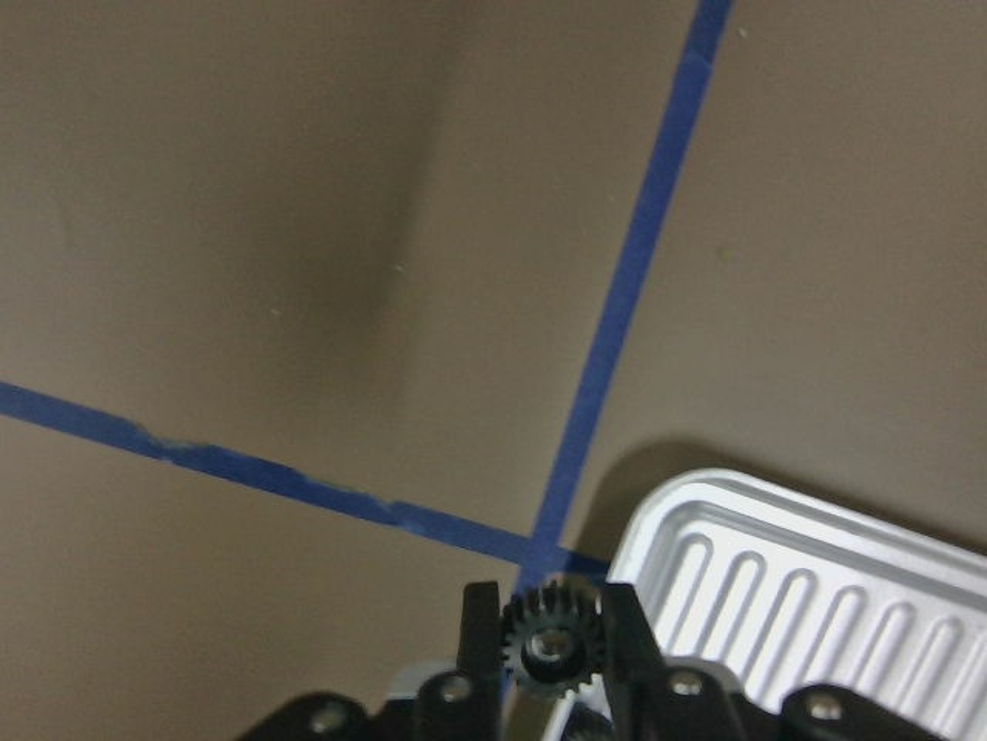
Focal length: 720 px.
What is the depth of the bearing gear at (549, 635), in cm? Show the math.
True size: about 1.9 cm
Opposite edges: (534, 591), (569, 689)
Size in the image = sqrt((569 - 534)^2 + (689 - 591)^2) = 104 px
Depth = focal length * true size / size in the image = 720 * 1.9 / 104 = 13.2 cm
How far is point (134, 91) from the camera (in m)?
0.208
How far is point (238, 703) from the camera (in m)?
0.245
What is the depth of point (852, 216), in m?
0.228
